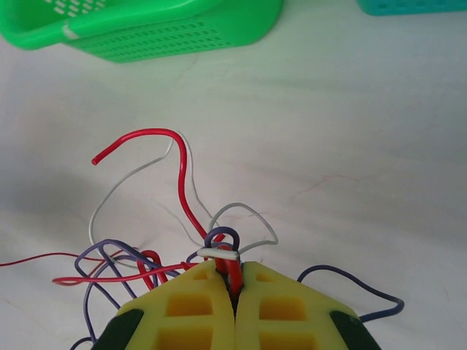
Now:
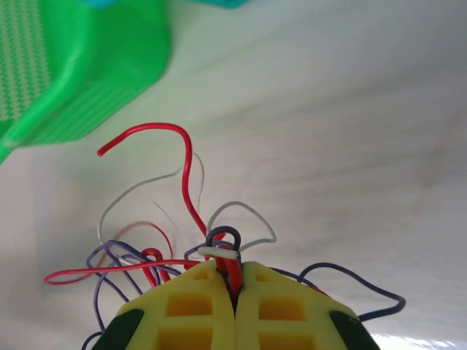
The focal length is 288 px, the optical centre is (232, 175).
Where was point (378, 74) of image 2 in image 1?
out of view
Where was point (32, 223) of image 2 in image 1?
[9, 126]
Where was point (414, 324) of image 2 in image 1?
out of view
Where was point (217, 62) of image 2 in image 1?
[326, 57]
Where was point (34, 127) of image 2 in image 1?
[111, 30]
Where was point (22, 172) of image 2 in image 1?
[20, 66]
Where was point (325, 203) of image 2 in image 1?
[390, 241]
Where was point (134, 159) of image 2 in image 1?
[180, 111]
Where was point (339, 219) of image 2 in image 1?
[400, 262]
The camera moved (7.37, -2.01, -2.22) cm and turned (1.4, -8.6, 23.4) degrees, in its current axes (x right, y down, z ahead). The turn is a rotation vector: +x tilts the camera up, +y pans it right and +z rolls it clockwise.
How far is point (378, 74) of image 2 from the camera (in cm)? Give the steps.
In image 1: out of view, so can't triangulate
Depth ≈ 16.3 cm
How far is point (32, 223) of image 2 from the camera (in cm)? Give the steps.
In image 1: (9, 126)
Lens distortion: small
Without the rotation = (9, 126) rotated by (-1.4, 8.6, -23.4) degrees = (71, 213)
Parallax in x = 71 - 32 = 39 px
Pixels from centre = 71 - 232 = -161 px
Depth = (focal length · move right - pixels from centre · move ahead) / parallax = (288 · 7.37 - (-161) · (-2.22)) / 39 = (2122.56 - 357.42) / 39 = 1765.14 / 39 = 45.3 cm
